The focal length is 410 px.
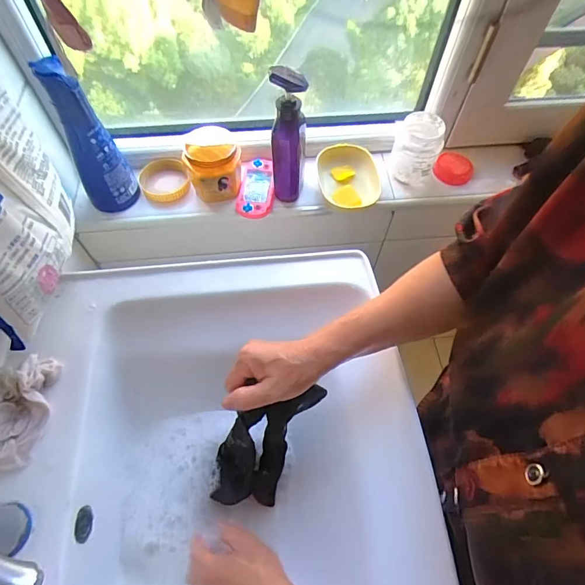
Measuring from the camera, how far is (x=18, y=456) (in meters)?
0.421

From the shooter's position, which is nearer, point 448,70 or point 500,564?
point 500,564

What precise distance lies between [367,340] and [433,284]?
0.087m

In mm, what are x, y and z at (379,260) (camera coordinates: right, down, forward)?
(193, -71, 908)

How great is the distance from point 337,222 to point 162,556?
1.924 ft

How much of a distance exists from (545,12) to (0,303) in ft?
2.758

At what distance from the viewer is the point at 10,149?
466mm

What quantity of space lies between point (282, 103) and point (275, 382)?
422 millimetres

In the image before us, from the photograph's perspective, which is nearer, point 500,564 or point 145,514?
point 500,564

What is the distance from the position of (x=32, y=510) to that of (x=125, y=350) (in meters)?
0.189

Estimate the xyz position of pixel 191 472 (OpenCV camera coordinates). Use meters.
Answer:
(-0.129, 0.229, 0.518)

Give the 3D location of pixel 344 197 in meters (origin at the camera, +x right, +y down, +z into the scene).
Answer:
(0.094, -0.173, 0.738)

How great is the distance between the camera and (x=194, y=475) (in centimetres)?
51.6

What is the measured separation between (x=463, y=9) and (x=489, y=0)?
0.039 meters

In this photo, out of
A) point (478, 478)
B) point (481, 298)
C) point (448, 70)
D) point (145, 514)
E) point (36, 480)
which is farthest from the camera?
point (448, 70)

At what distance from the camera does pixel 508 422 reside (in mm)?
274

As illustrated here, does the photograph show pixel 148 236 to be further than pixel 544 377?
Yes

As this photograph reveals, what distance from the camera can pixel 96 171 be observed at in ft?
2.196

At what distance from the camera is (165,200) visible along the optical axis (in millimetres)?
742

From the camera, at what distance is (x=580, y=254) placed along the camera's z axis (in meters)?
0.249

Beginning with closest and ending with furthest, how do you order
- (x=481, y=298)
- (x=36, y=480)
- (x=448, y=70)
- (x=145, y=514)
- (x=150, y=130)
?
(x=481, y=298) < (x=36, y=480) < (x=145, y=514) < (x=448, y=70) < (x=150, y=130)

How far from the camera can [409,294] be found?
0.412 m

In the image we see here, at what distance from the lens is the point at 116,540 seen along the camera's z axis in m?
0.482
